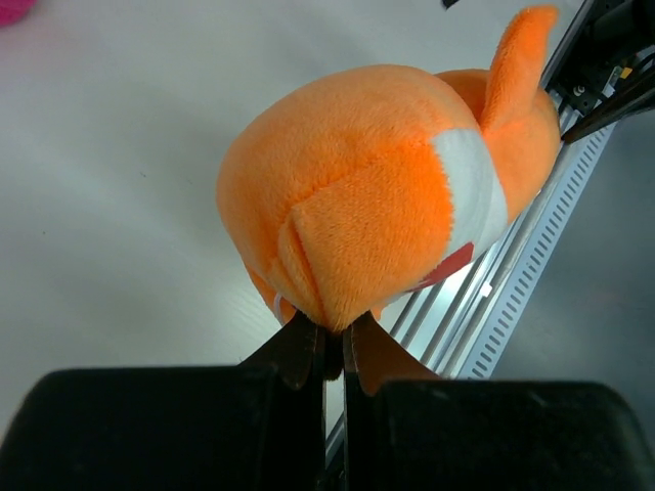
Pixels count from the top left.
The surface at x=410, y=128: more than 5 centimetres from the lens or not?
Yes
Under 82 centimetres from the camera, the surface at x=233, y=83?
Yes
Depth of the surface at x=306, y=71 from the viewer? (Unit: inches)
15.2 inches
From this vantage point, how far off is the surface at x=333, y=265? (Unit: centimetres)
9.8 centimetres
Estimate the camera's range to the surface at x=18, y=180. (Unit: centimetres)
30.2 centimetres
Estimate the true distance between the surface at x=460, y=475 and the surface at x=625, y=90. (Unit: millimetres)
189 millimetres
